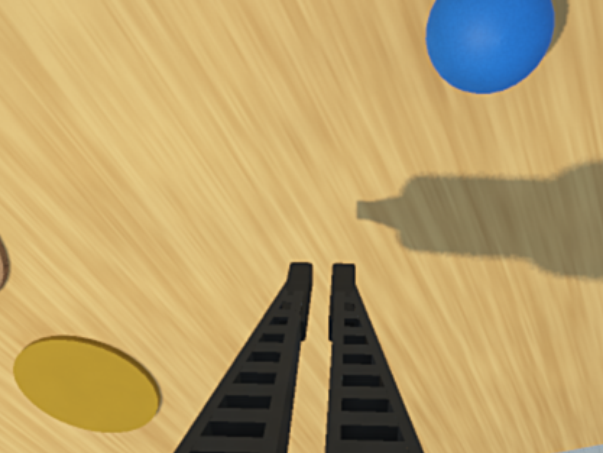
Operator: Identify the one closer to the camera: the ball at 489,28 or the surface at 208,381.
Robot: The ball at 489,28.
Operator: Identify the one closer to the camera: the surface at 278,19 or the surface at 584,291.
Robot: The surface at 278,19.
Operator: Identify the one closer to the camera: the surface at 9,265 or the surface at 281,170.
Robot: The surface at 281,170.
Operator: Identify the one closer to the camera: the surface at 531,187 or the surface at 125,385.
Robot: The surface at 531,187.
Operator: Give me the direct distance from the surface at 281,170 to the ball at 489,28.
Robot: 4.3 inches.
